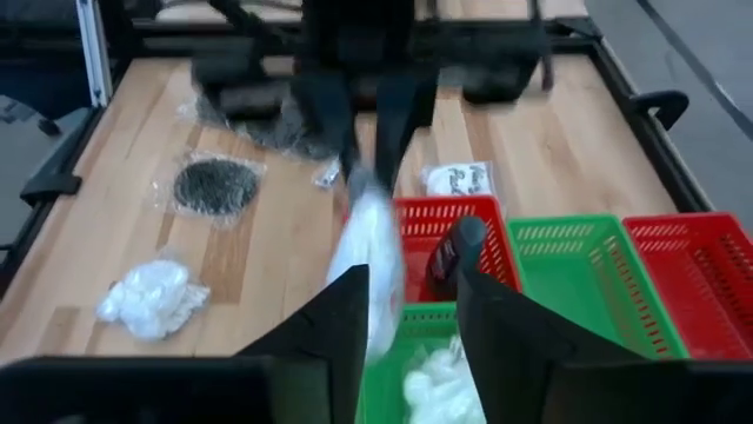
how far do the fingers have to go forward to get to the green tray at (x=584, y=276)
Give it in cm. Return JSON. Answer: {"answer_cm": 24.7}
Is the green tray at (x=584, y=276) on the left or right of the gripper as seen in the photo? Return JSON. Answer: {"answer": "right"}
